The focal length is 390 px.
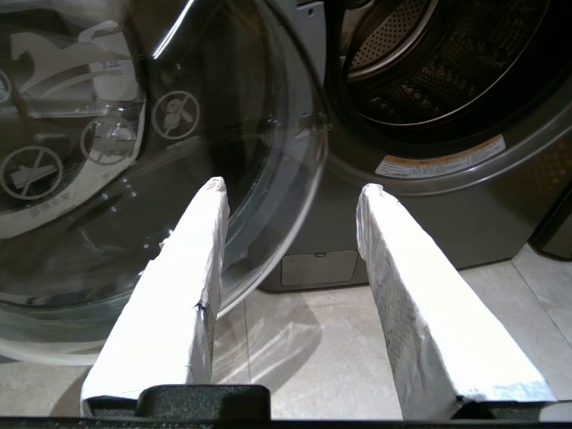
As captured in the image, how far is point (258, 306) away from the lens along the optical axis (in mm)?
918

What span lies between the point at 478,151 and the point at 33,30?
72.4cm

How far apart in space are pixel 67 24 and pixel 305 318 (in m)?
0.76

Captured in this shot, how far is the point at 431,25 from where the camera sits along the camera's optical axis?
1047mm

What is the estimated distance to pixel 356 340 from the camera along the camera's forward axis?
0.86 meters

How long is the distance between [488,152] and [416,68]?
43.3 cm

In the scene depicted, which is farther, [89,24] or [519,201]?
[519,201]

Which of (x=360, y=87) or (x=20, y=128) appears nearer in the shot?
(x=20, y=128)

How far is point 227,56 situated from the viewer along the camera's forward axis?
0.40 meters

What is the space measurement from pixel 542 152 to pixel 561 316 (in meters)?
0.41

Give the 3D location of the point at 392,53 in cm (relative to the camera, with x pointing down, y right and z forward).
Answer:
(-45.4, 29.7, 111.8)

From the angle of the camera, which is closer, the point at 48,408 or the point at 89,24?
the point at 89,24

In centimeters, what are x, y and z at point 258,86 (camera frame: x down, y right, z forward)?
(-14.3, -3.1, 43.1)

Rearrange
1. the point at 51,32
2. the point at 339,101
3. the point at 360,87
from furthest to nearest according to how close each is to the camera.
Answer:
the point at 360,87 > the point at 339,101 > the point at 51,32

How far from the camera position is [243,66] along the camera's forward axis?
1.352 feet

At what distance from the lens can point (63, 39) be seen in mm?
294

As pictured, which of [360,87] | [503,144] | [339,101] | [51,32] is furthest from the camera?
[360,87]

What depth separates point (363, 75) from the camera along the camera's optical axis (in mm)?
1130

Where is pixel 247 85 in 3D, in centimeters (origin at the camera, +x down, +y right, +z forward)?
(-14.2, -4.3, 42.4)

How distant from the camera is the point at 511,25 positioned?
78.1 cm

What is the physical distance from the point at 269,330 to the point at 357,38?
2.666 feet

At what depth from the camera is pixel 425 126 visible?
77.6 cm

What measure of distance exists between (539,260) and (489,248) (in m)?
0.19
